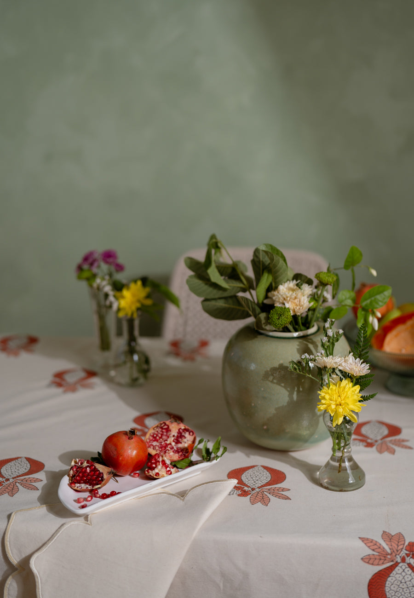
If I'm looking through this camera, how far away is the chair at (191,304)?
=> 211.8 centimeters
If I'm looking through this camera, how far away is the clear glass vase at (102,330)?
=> 170.7 centimeters
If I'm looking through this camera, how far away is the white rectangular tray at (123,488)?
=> 120.0 centimeters
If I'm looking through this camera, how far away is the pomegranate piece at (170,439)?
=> 127.6 centimeters
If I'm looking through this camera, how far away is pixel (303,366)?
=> 123.3 centimeters
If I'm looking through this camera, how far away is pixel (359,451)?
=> 132.8 centimeters
